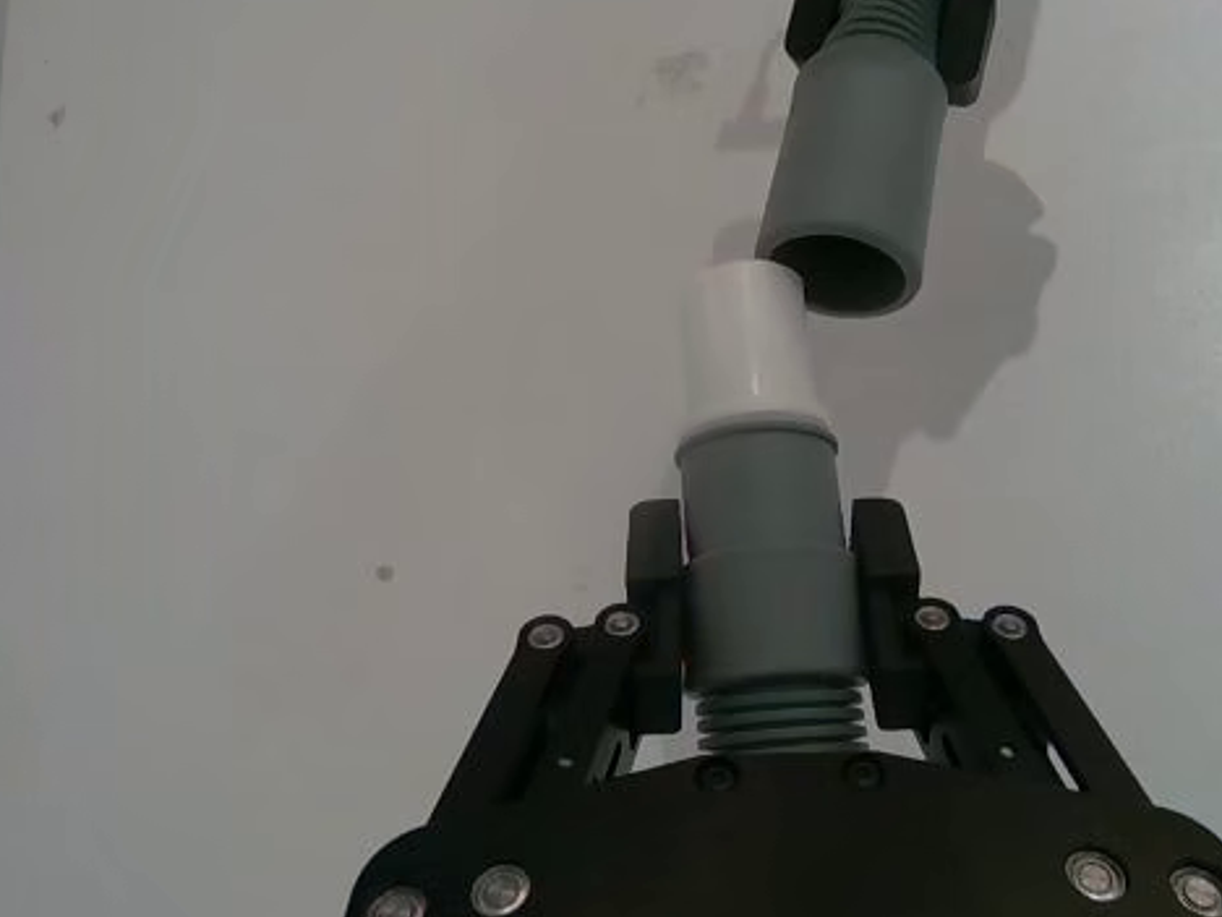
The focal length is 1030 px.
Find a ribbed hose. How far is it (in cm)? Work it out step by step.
Location: (776, 717)
Opposite edges: (698, 719), (862, 715)
Span in pixels = √((862 - 698)² + (719 - 715)²) = 164 px
Physical span ≈ 2.2 cm
Distance = focal length · physical span / span in pixels = 1030 · 2.2 / 164 = 13.8 cm
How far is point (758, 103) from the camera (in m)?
0.280
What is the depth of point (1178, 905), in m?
0.091
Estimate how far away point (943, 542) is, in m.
0.233
